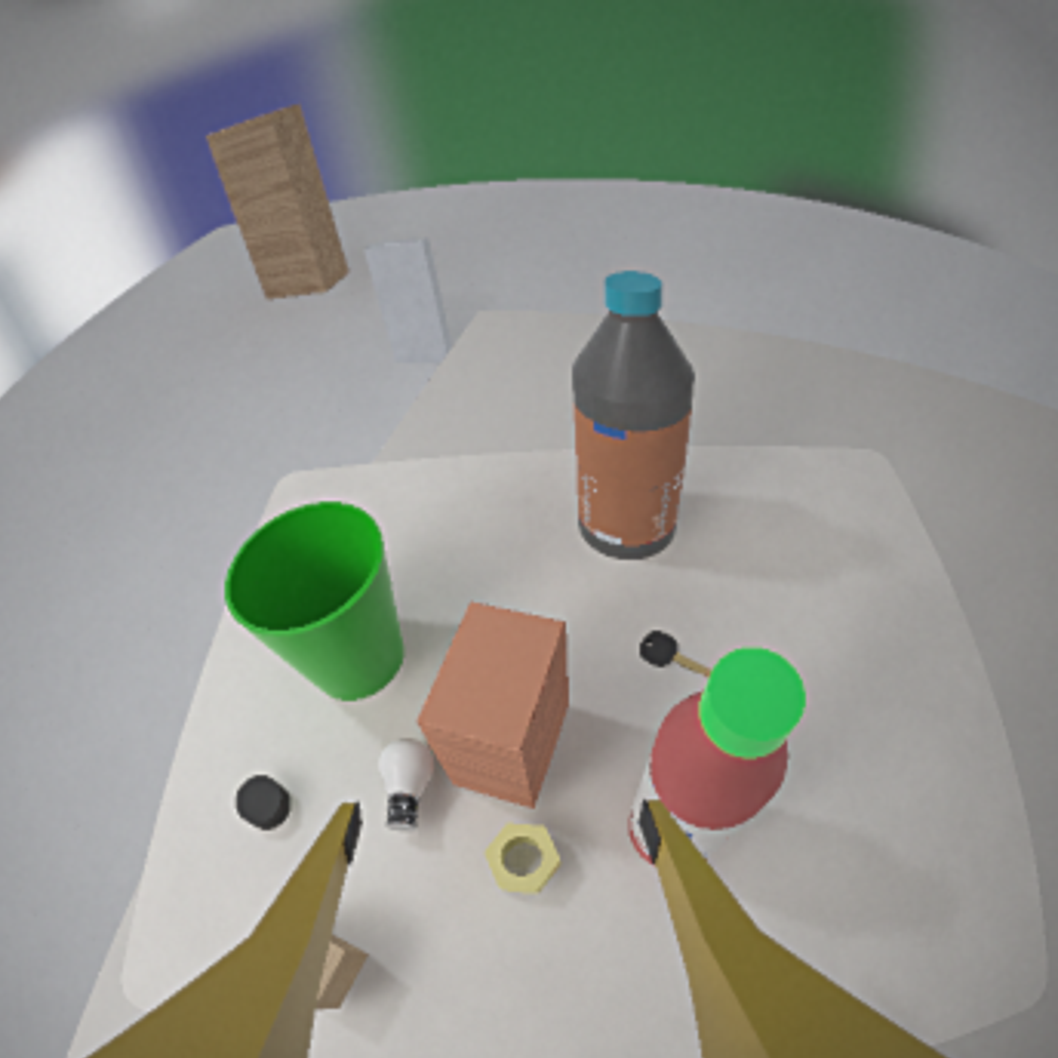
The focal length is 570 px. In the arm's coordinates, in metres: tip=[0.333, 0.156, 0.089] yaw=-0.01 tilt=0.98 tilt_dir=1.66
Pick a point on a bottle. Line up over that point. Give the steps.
Bottle: pixel (718, 773)
Going straight down, the gripper lands at: (532, 885)
Offset right in the picture ≈ 0.065 m
Offset up in the picture ≈ 0.014 m
Picture right, in the arm's axes = (cos(yaw), sin(yaw)) = (cos(-0.01), sin(-0.01)) = (1.000, -0.010)
Picture up, in the arm's axes = (-sin(yaw), cos(yaw)) = (0.010, 1.000)
Move = offset right * picture right + offset up * picture up = 0.065 * (1.000, -0.010) + 0.014 * (0.010, 1.000) = (0.065, 0.013) m
Target = tip + move = (0.333, 0.156) + (0.065, 0.013) = (0.398, 0.169) m
Length of the move = sqrt(0.065^2 + 0.013^2) = 0.066 m
Lined up to begin with (within 0.02 m)? 0.066 >= 0.02, so no
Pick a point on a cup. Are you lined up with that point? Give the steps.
Cup: pixel (315, 582)
Going straight down, the gripper lands at: (532, 885)
Offset right in the picture ≈ -0.124 m
Offset up in the picture ≈ 0.174 m
Picture right, in the arm's axes = (cos(yaw), sin(yaw)) = (cos(-0.01), sin(-0.01)) = (1.000, -0.010)
Picture up, in the arm's axes = (-sin(yaw), cos(yaw)) = (0.010, 1.000)
Move = offset right * picture right + offset up * picture up = -0.124 * (1.000, -0.010) + 0.174 * (0.010, 1.000) = (-0.122, 0.175) m
Target = tip + move = (0.333, 0.156) + (-0.122, 0.175) = (0.211, 0.331) m
Length of the move = sqrt((-0.122)^2 + 0.175^2) = 0.213 m
Lined up (within 0.02 m)? 0.213 >= 0.02, so no
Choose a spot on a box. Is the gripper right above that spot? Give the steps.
Box: pixel (499, 702)
Going straight down, the gripper lands at: (532, 885)
Offset right in the picture ≈ -0.007 m
Offset up in the picture ≈ 0.065 m
Picture right, in the arm's axes = (cos(yaw), sin(yaw)) = (cos(-0.01), sin(-0.01)) = (1.000, -0.010)
Picture up, in the arm's axes = (-sin(yaw), cos(yaw)) = (0.010, 1.000)
Move = offset right * picture right + offset up * picture up = -0.007 * (1.000, -0.010) + 0.065 * (0.010, 1.000) = (-0.006, 0.065) m
Target = tip + move = (0.333, 0.156) + (-0.006, 0.065) = (0.327, 0.221) m
Length of the move = sqrt((-0.006)^2 + 0.065^2) = 0.065 m
Lined up (within 0.02 m)? 0.065 >= 0.02, so no
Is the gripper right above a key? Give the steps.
Key: pixel (668, 653)
Going straight down, the gripper lands at: (532, 885)
Offset right in the picture ≈ 0.085 m
Offset up in the picture ≈ 0.128 m
Picture right, in the arm's axes = (cos(yaw), sin(yaw)) = (cos(-0.01), sin(-0.01)) = (1.000, -0.010)
Picture up, in the arm's axes = (-sin(yaw), cos(yaw)) = (0.010, 1.000)
Move = offset right * picture right + offset up * picture up = 0.085 * (1.000, -0.010) + 0.128 * (0.010, 1.000) = (0.086, 0.127) m
Target = tip + move = (0.333, 0.156) + (0.086, 0.127) = (0.419, 0.283) m
Length of the move = sqrt(0.086^2 + 0.127^2) = 0.153 m
Lined up (within 0.02 m)? 0.153 >= 0.02, so no
